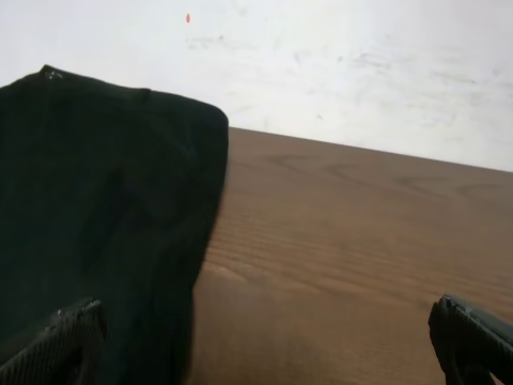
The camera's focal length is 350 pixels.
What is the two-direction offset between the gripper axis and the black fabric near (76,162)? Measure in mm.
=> 174 mm left and 38 mm down
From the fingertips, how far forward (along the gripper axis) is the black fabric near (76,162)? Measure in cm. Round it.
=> approximately 22 cm
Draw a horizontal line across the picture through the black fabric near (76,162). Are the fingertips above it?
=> no
